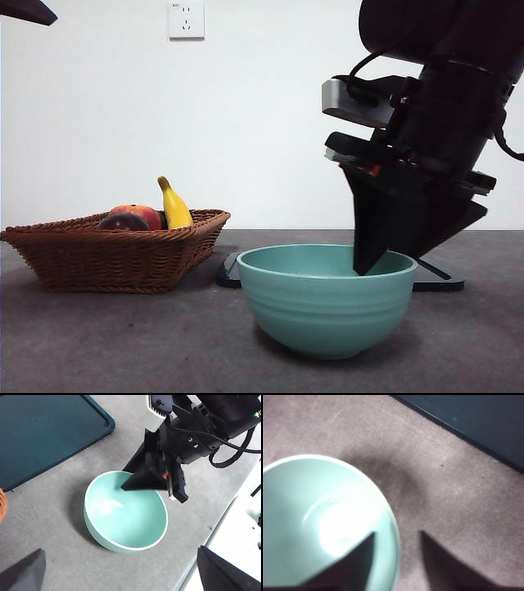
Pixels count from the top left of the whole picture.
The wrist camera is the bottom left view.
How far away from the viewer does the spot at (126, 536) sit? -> It's 40.1 cm away.
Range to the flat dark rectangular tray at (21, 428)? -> Approximately 43.0 cm.
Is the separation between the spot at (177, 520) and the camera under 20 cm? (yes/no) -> No
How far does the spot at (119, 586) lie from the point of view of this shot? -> It's roughly 36.6 cm from the lens.
